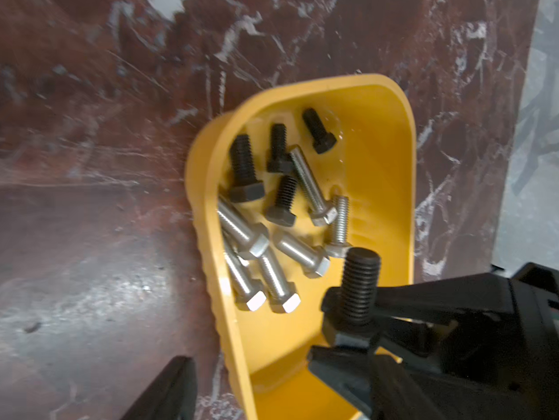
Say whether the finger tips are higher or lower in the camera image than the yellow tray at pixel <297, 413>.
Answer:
higher
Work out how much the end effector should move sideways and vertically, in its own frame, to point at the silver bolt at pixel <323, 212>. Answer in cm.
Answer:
3.4 cm right and 3.0 cm down
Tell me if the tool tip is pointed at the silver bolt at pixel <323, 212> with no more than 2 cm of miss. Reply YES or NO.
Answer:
NO
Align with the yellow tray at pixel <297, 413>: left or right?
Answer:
right
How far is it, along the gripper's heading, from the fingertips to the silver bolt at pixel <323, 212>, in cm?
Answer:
15.3 cm
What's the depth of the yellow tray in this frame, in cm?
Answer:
24.4 cm
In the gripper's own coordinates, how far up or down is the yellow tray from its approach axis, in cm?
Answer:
16.6 cm down
